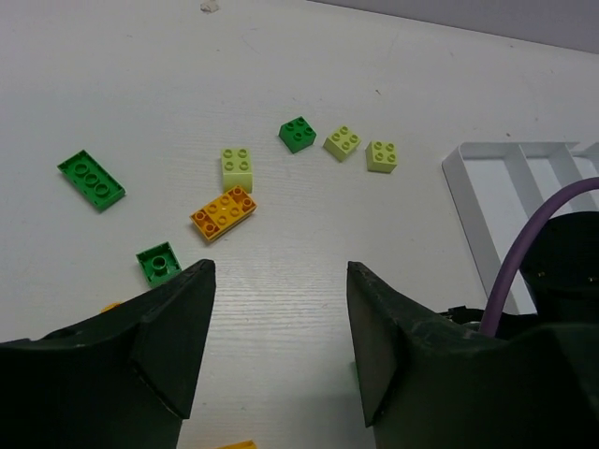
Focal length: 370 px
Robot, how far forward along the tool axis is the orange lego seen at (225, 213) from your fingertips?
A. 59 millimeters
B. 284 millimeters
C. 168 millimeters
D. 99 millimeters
C.
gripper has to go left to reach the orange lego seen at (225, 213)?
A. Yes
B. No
A.
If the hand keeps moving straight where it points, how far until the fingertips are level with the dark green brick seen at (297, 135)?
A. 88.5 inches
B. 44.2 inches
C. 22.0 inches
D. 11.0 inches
D.
